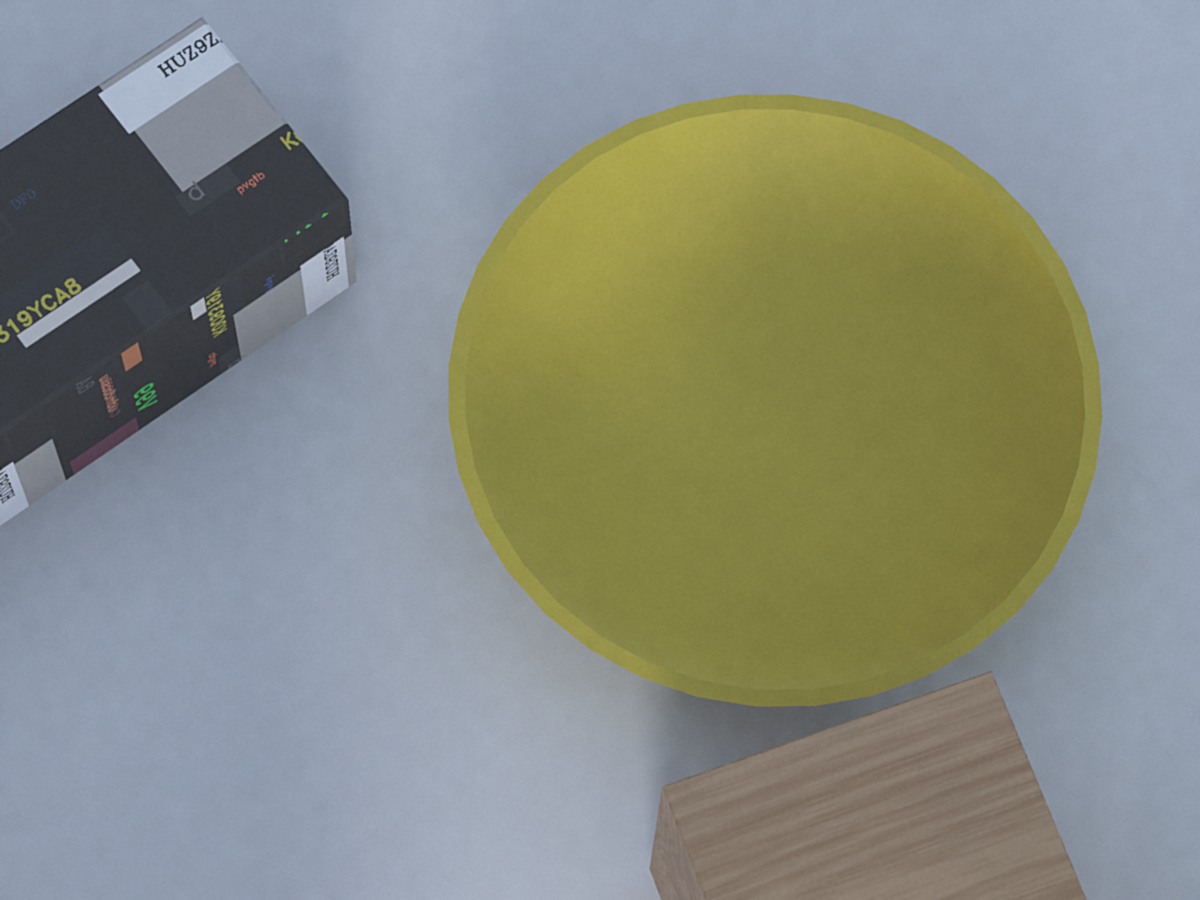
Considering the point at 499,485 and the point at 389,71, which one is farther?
the point at 389,71

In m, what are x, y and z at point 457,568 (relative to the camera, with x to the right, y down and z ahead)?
(-0.025, 0.021, 0.669)

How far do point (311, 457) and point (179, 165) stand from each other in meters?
0.06

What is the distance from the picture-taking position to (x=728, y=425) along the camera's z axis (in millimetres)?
675

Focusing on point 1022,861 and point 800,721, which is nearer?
point 1022,861

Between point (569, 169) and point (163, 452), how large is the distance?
0.09 m

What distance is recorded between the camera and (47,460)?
2.161 feet

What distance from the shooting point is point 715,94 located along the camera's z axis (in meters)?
0.70

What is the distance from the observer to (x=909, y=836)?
0.60 m

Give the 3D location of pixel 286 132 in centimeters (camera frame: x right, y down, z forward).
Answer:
(-5.5, -5.5, 65.5)

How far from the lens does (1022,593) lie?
0.64 metres

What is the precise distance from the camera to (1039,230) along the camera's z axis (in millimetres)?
667

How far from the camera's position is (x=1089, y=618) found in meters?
0.67

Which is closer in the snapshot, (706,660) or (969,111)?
(706,660)

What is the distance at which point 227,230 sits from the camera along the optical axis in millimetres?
648

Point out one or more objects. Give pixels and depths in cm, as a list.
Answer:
- bowl (774, 400): 67.7 cm

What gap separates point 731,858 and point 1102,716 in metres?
0.10

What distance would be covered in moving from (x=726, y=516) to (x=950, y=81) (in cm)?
9.8
